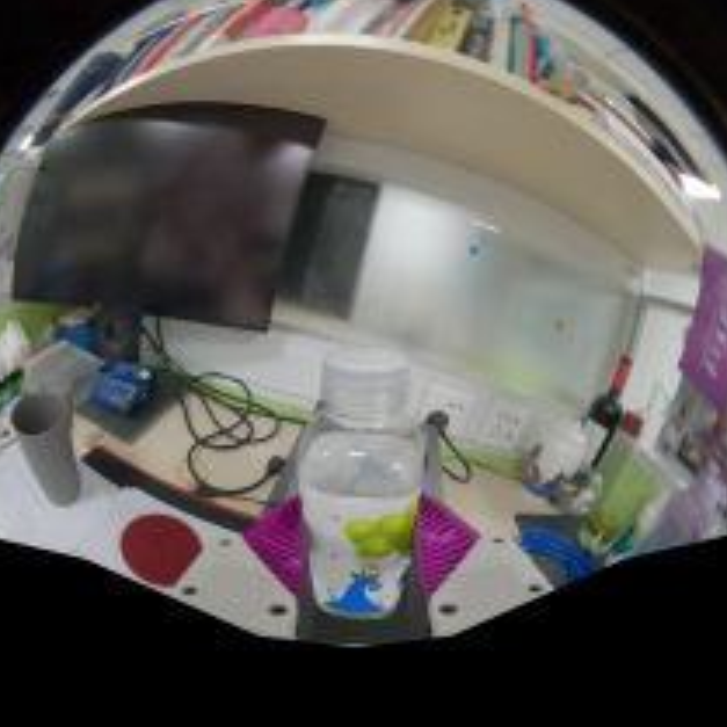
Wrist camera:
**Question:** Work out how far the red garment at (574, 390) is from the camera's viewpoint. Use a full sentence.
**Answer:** This image doesn't seem to have a red garment in it.

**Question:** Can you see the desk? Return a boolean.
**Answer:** True

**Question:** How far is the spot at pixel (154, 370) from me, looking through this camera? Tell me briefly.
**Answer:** I'd estimate 15.4 in.

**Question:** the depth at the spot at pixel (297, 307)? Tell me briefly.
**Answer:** About 18.4 in from the camera.

